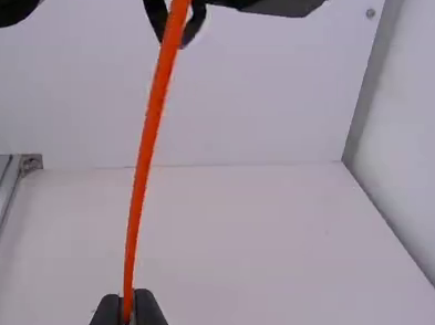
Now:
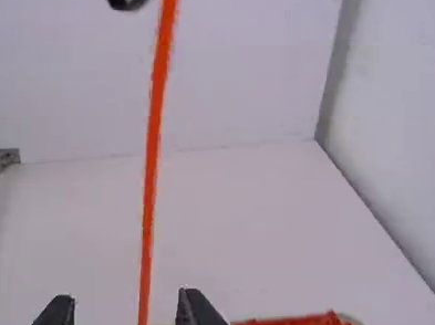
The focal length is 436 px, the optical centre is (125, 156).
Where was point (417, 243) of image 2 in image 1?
out of view
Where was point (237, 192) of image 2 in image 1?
[260, 211]
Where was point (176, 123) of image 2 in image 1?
[201, 137]
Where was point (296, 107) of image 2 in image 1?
[324, 128]
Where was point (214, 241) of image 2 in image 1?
[235, 260]
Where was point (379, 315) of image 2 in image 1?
out of view
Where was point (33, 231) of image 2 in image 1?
[53, 239]
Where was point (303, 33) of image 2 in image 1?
[337, 53]
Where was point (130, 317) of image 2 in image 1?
out of view
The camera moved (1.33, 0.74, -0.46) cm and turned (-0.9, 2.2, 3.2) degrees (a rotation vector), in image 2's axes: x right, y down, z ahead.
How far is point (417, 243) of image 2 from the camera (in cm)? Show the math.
Match in image 1: out of view, so can't triangulate
Depth by eye ≈ 64.8 cm
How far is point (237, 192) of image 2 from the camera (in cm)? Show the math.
Match in image 1: (260, 211)
Lens distortion: small
Corrected for the turn = (260, 211) rotated by (0.9, -2.2, -3.2) degrees = (244, 196)
Disparity in x = 244 - 237 = 7 px, too small to triangulate
Depth by eye ≈ 78.8 cm
